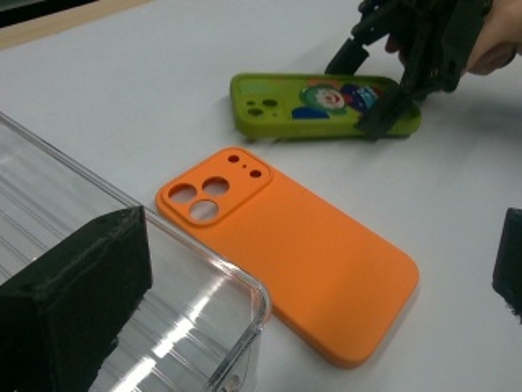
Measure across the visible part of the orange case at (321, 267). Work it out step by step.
Actual size ~ 15.0 cm
Edges: (200, 164), (391, 327)
Size in the image = sqrt((391 - 200)**2 + (327 - 164)**2) = 251 px
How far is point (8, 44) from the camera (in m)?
0.371
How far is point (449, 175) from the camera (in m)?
0.276
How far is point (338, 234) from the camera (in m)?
0.209
